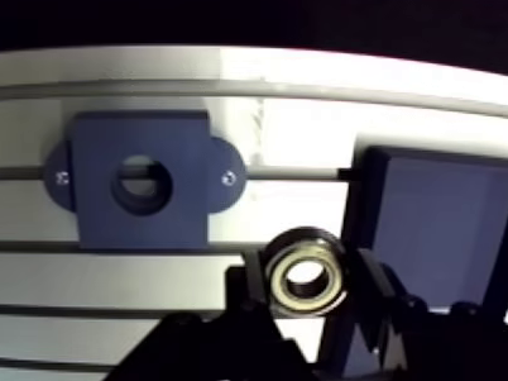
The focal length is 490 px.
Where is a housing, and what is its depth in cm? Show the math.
Location: (145, 225)
Edges: (44, 180), (245, 180)
Apparent size = 245 − 44 = 201 px
True size ≈ 11.8 cm
Depth = focal length × true size / apparent size = 490 × 11.8 / 201 = 28.8 cm
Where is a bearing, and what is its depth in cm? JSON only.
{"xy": [306, 281], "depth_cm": 18.7}
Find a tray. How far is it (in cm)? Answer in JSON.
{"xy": [446, 219], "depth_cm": 30.3}
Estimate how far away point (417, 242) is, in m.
0.31
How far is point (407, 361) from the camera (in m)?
0.10
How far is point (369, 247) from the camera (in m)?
0.28
